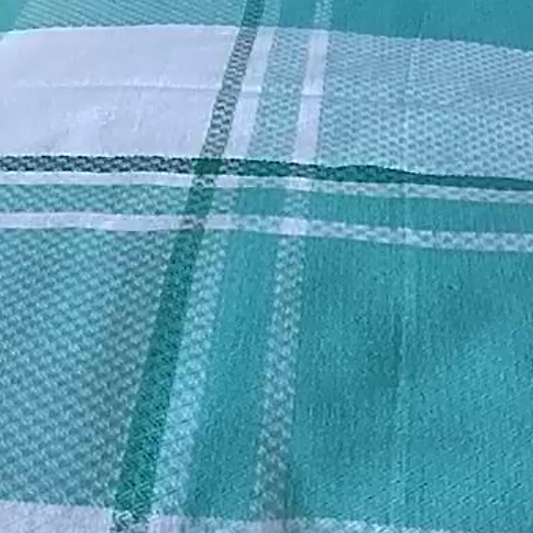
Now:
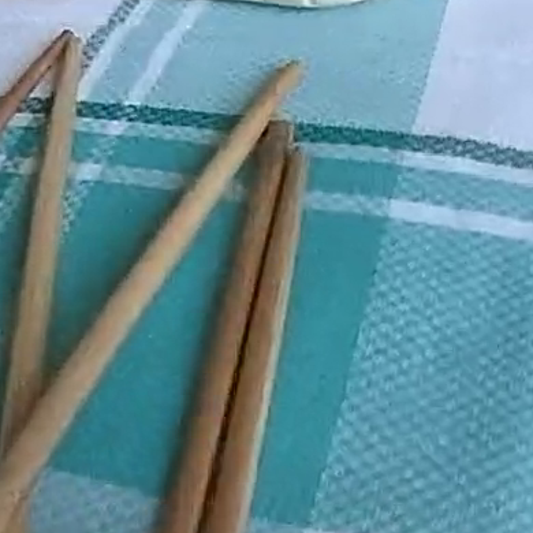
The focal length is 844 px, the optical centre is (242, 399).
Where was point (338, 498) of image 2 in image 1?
out of view
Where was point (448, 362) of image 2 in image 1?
out of view
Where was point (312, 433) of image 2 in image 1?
out of view
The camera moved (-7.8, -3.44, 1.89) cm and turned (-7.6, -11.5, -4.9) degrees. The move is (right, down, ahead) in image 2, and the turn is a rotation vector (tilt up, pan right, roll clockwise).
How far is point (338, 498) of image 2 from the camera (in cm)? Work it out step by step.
Same point in image 1: out of view, so can't triangulate
Depth by eye ≈ 14.1 cm
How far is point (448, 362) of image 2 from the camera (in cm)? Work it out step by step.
Same point in image 1: out of view, so can't triangulate
Depth by eye ≈ 15.3 cm
